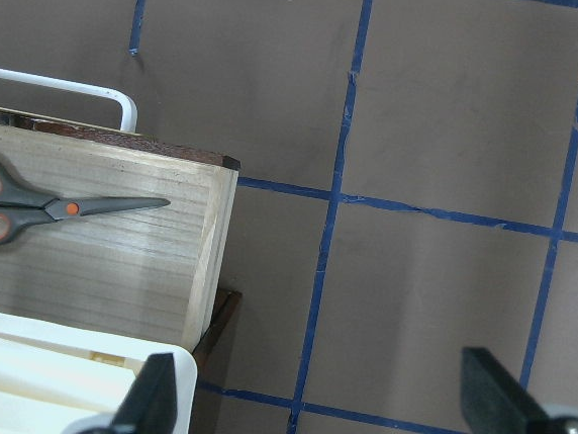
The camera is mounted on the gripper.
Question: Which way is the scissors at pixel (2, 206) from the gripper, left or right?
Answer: It's left for the scissors at pixel (2, 206).

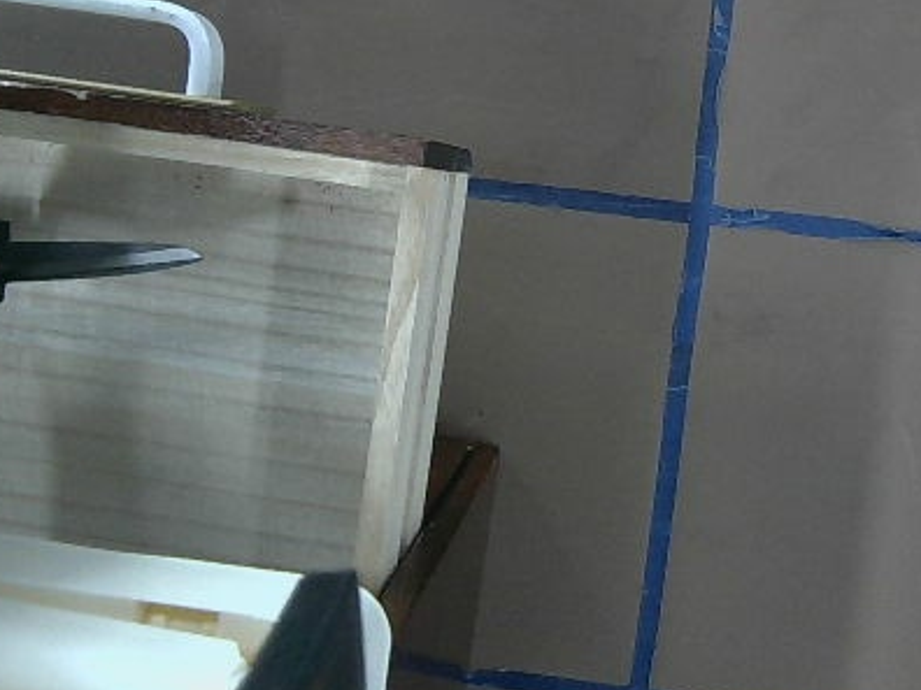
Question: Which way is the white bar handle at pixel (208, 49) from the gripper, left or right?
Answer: It's left for the white bar handle at pixel (208, 49).

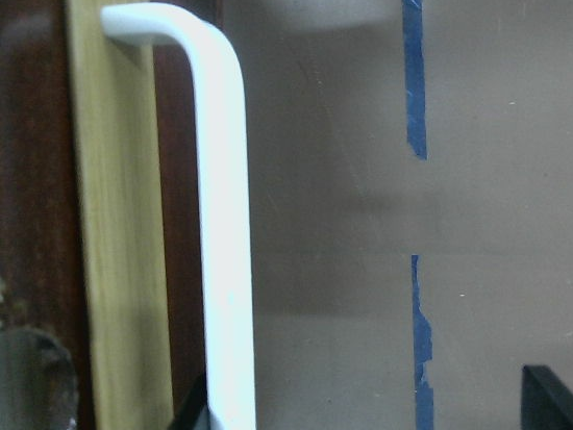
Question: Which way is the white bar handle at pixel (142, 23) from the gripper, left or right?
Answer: It's left for the white bar handle at pixel (142, 23).

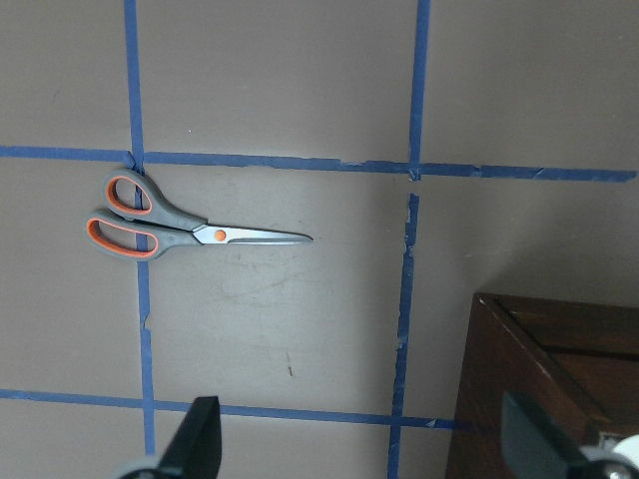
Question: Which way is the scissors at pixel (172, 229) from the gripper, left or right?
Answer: It's left for the scissors at pixel (172, 229).

